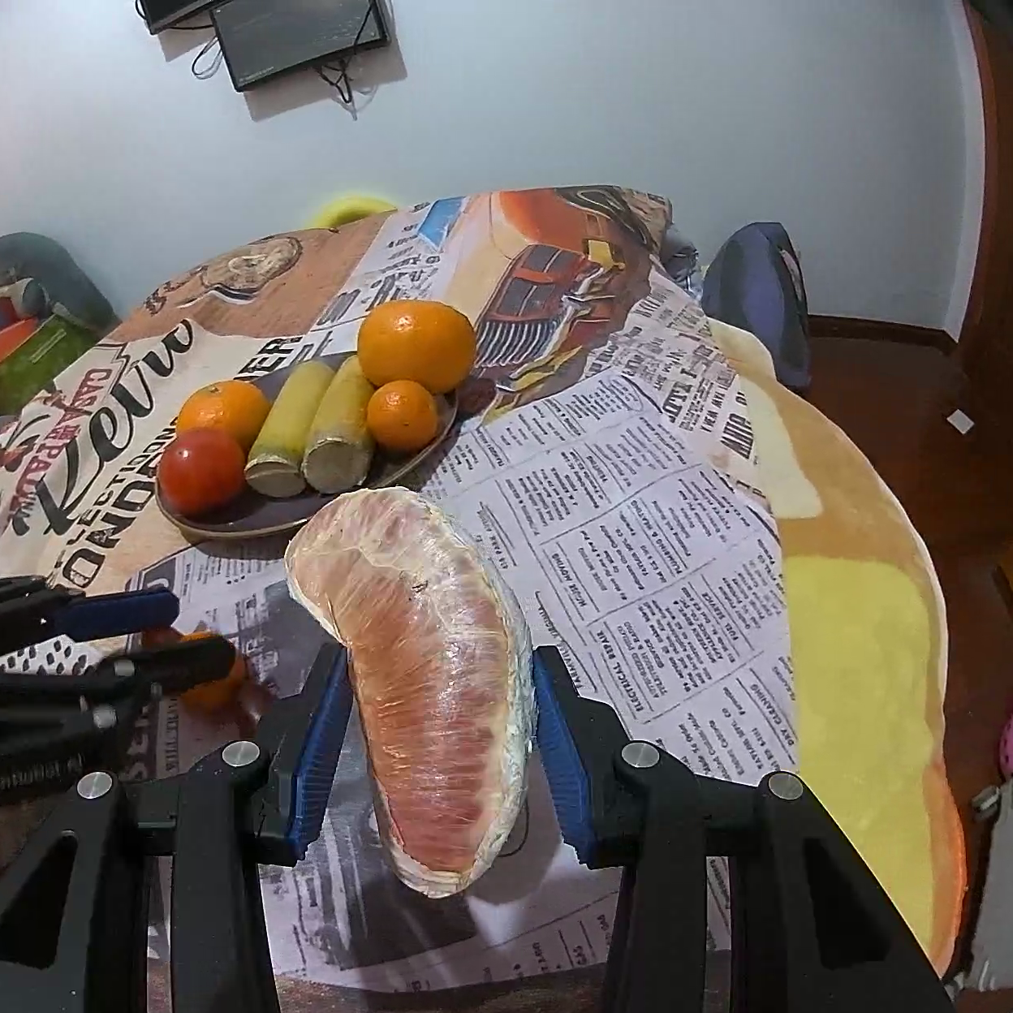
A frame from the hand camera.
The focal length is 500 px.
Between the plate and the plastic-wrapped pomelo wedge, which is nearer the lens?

The plastic-wrapped pomelo wedge

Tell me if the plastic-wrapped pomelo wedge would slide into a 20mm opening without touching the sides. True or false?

False

